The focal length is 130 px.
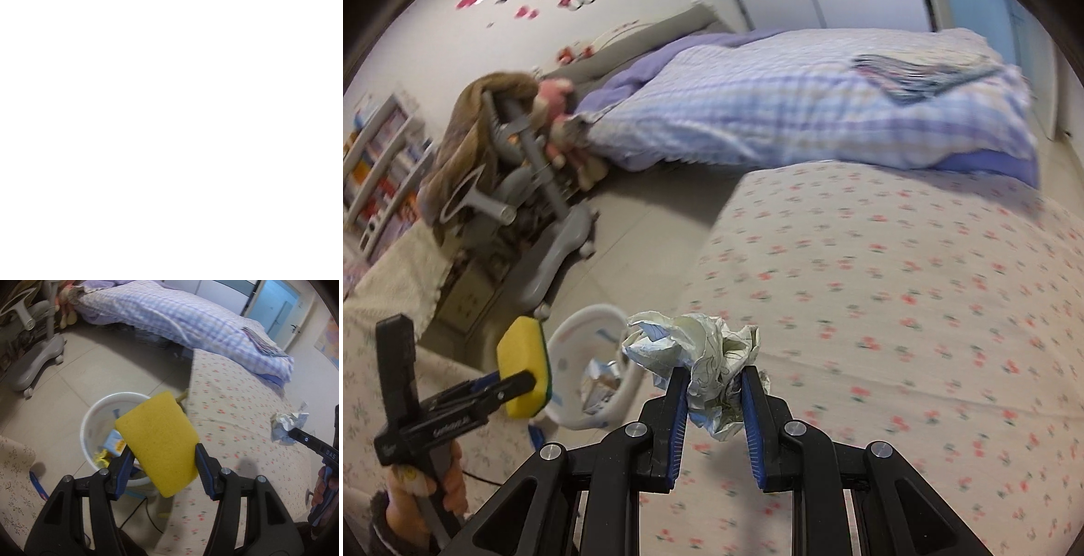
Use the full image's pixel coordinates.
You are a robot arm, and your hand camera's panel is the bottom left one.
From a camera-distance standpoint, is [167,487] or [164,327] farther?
[164,327]

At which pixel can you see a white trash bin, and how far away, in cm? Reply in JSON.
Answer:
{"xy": [89, 419], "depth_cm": 22.0}

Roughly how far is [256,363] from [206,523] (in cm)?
54.5

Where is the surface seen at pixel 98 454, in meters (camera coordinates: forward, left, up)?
(0.279, 0.161, -0.098)

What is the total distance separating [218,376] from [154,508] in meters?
0.523

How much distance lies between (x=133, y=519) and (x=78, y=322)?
1676 millimetres

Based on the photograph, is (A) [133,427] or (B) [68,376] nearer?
(A) [133,427]

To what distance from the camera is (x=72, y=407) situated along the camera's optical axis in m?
0.524

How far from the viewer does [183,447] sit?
0.112 m

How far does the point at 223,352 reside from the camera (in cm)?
46.3

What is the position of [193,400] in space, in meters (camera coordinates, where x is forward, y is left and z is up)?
(0.300, -0.069, 0.032)

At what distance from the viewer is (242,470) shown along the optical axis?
0.718 feet

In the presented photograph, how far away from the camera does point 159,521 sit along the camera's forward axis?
381 millimetres

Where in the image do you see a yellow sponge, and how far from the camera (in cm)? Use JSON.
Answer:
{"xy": [158, 441], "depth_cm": 10.8}

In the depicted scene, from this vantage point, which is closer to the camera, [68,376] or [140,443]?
[140,443]

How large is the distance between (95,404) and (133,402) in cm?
8.6

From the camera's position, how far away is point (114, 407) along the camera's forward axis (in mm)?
285

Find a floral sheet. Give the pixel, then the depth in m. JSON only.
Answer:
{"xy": [244, 406], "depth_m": 0.318}

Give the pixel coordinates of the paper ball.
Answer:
(285, 426)

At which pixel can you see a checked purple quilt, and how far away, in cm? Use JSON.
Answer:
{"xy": [169, 315], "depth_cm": 49.3}

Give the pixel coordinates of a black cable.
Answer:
(134, 511)

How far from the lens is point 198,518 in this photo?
0.164 m

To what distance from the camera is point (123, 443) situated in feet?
0.807
